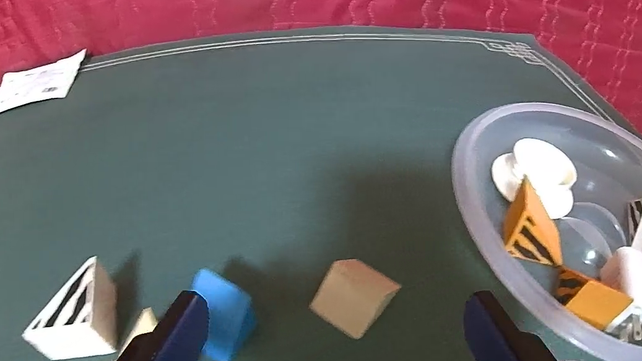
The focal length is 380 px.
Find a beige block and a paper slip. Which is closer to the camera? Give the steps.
Beige block: pixel (355, 293), depth ≈ 17.2 cm
Paper slip: pixel (49, 80), depth ≈ 35.2 cm
Depths: 17.2 < 35.2
Closer: beige block
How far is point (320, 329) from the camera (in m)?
0.175
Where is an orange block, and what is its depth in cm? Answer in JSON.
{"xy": [595, 304], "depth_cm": 14.8}
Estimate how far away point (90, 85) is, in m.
0.350
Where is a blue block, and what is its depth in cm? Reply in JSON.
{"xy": [231, 310], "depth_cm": 15.6}
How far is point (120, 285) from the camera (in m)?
0.183
